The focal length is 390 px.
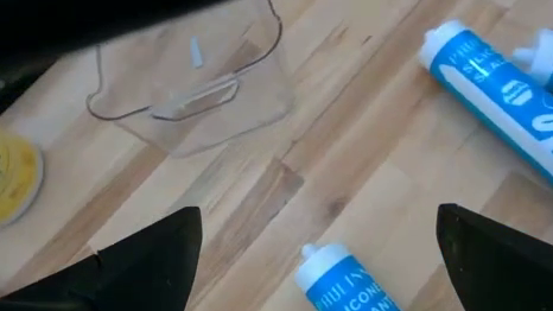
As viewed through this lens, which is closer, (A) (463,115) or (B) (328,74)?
(A) (463,115)

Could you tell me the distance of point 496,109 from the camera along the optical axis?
0.982 ft

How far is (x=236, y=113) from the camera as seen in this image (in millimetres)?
359

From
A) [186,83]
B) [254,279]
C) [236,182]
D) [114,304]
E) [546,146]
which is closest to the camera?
[114,304]

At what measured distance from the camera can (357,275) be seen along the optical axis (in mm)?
274

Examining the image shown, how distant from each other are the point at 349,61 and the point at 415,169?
13.3 centimetres

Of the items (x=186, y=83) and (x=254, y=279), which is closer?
(x=254, y=279)

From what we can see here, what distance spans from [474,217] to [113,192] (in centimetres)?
38.1

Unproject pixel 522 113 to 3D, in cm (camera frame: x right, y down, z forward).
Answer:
(18.8, -3.2, 28.7)

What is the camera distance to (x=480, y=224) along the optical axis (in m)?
0.088

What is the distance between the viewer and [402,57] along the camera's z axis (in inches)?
14.99

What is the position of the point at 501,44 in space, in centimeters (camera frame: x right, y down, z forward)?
(21.6, -10.6, 36.0)

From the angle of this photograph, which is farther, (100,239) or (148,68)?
(148,68)

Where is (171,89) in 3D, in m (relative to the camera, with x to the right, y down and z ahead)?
(-0.118, -0.074, 0.438)

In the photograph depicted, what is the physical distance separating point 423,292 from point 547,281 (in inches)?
10.08

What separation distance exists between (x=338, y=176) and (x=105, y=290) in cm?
30.0

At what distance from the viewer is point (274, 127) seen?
15.21 inches

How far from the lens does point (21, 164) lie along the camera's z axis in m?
0.405

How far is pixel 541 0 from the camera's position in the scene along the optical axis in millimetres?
367

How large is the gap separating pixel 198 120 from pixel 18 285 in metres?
0.253

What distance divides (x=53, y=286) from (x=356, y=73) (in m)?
0.359

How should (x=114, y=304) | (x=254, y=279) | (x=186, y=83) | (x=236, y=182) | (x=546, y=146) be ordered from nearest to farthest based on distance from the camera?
(x=114, y=304) < (x=546, y=146) < (x=254, y=279) < (x=236, y=182) < (x=186, y=83)

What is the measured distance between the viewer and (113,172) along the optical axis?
414 mm
